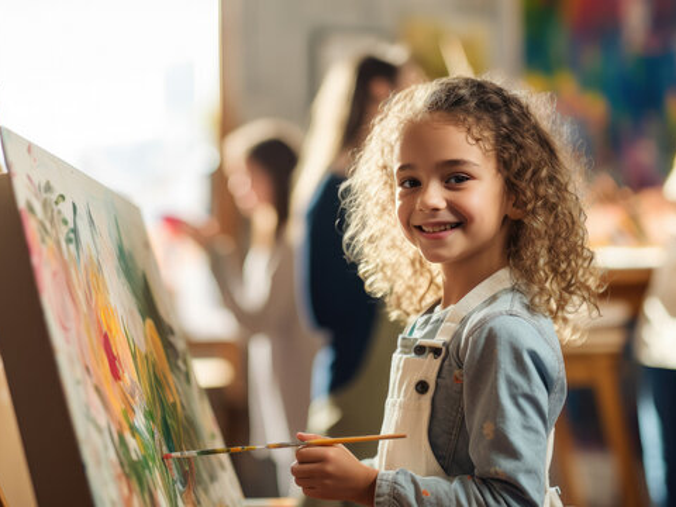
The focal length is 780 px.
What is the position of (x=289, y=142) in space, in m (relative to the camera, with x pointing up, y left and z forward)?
(0.34, 0.15, 2.39)

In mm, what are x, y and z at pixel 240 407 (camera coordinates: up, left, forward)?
(-730, 464, 3664)

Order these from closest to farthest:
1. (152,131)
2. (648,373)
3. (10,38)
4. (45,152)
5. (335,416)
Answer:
(45,152)
(335,416)
(648,373)
(10,38)
(152,131)

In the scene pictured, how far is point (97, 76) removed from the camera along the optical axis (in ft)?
11.5

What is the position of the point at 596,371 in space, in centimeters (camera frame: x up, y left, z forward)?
(-36, -79, 240)

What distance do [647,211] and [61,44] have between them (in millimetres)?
2757

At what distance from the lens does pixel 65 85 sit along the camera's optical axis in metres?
3.39

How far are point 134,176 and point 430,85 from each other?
304cm

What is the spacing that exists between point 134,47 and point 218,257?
70.4 inches

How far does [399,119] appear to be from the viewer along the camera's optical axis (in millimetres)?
827

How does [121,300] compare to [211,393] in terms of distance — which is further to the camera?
[211,393]

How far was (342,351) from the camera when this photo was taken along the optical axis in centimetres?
150

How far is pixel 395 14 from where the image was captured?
3.79 meters

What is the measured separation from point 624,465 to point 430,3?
7.75ft

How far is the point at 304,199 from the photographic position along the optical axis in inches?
72.4

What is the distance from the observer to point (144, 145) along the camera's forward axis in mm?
3653

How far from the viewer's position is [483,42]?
12.7ft

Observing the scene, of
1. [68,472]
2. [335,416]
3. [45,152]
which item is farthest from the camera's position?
[335,416]

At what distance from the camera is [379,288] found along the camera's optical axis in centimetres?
98

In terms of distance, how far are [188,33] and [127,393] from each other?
3271 millimetres

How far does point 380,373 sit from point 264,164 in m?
1.11

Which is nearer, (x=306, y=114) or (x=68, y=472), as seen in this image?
(x=68, y=472)
